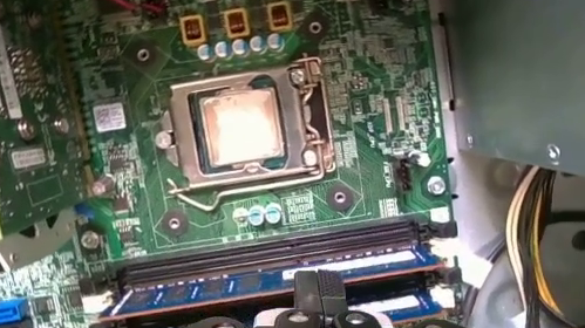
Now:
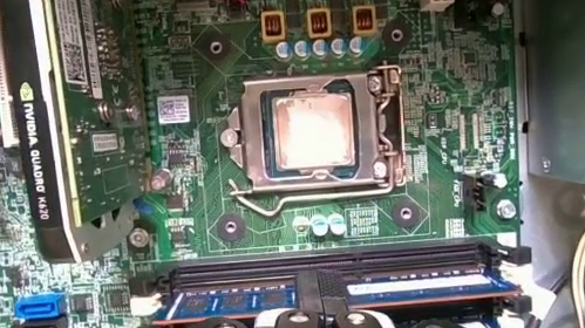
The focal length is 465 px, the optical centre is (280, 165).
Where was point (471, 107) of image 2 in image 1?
[394, 90]
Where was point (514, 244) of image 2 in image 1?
[446, 218]
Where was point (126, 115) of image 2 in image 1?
[54, 129]
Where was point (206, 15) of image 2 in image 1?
[131, 25]
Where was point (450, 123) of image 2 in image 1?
[375, 108]
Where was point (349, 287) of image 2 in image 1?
[283, 272]
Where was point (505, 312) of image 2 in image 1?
[439, 284]
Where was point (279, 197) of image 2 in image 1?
[217, 191]
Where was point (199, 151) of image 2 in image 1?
[138, 154]
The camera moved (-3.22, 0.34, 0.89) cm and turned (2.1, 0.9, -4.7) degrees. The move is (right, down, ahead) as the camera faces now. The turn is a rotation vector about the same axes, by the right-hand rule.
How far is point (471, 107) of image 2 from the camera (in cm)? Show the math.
Same point in image 1: (394, 90)
Lens distortion: small
Corrected for the turn = (394, 90) rotated by (-2.1, -0.9, 4.7) degrees = (391, 117)
Parallax in x = 391 - 471 = -80 px
Pixels from centre = 391 - 280 = 111 px
Depth = (focal length * move right - pixels from centre * move ahead) / parallax = (465 * (-3.22) - 111 * 0.89) / (-80) = (-1497.3 - 98.79) / (-80) = -1596.09 / (-80) = 20.0 cm
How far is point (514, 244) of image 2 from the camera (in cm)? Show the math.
Same point in image 1: (446, 218)
Lens distortion: small
Corrected for the turn = (446, 218) rotated by (-2.1, -0.9, 4.7) degrees = (433, 248)
Parallax in x = 433 - 514 = -81 px
Pixels from centre = 433 - 280 = 153 px
Depth = (focal length * move right - pixels from centre * move ahead) / parallax = (465 * (-3.22) - 153 * 0.89) / (-81) = (-1497.3 - 136.17) / (-81) = -1633.47 / (-81) = 20.2 cm
